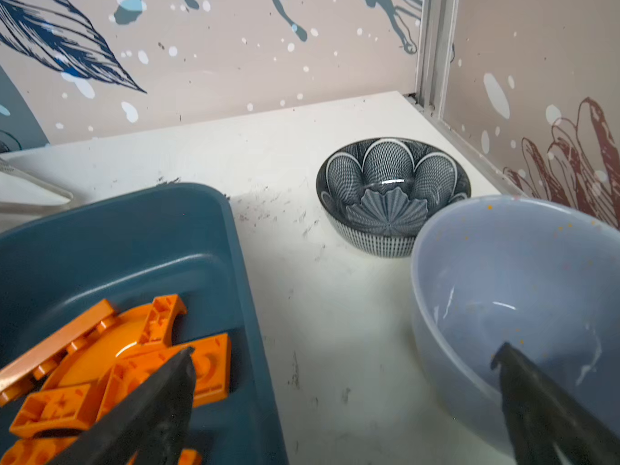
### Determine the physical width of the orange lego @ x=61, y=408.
~1.9 cm.

